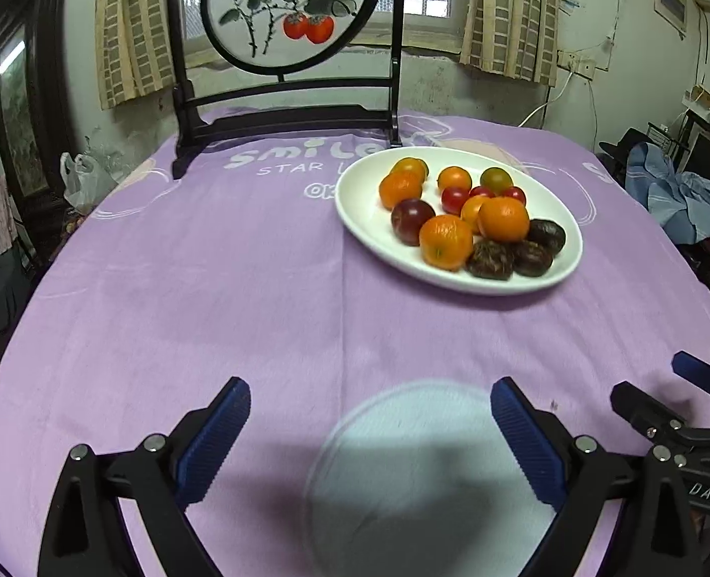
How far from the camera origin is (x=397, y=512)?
133 mm

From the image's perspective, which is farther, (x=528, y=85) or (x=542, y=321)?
(x=528, y=85)

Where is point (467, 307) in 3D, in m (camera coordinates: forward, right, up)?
(0.229, 0.087, -0.015)

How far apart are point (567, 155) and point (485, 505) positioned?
1.868 ft

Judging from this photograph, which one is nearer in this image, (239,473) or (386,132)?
(239,473)

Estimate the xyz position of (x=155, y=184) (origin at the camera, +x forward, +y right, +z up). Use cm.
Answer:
(37.7, -30.3, 15.7)

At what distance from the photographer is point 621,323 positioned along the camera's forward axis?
0.676 feet

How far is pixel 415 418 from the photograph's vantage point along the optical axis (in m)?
0.172

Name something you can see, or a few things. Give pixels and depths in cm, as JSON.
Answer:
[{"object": "purple tablecloth", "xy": [194, 301], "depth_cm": 23.1}]

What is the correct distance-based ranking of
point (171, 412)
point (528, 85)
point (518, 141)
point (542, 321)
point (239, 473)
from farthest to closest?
point (528, 85) → point (518, 141) → point (542, 321) → point (171, 412) → point (239, 473)

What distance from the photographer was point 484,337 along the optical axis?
0.209 metres

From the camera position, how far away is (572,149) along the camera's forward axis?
1.488 ft

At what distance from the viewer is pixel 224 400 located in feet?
0.303

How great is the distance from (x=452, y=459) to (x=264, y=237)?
0.797 feet

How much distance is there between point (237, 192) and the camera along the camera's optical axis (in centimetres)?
34.0

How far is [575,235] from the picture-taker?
0.248 meters

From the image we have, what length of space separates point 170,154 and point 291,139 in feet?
0.756

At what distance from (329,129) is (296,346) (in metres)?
0.368
